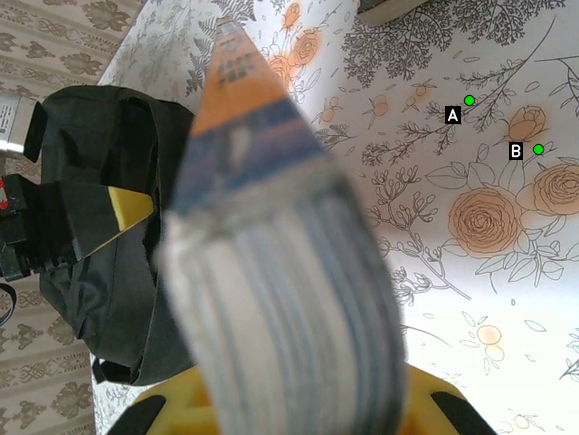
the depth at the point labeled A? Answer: 210 mm.
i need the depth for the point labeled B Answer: 186 mm.
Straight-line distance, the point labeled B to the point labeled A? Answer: 49 mm.
